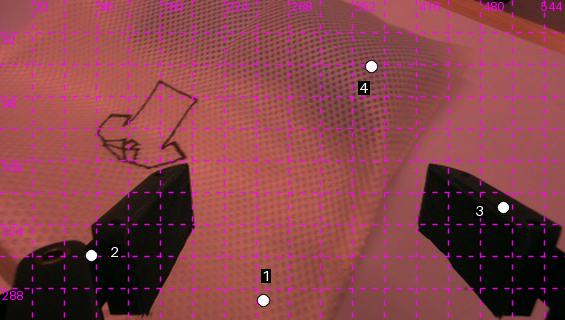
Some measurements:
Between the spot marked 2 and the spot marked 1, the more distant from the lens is the spot marked 1.
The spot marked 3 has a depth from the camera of 71 mm.
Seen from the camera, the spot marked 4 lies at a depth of 194 mm.
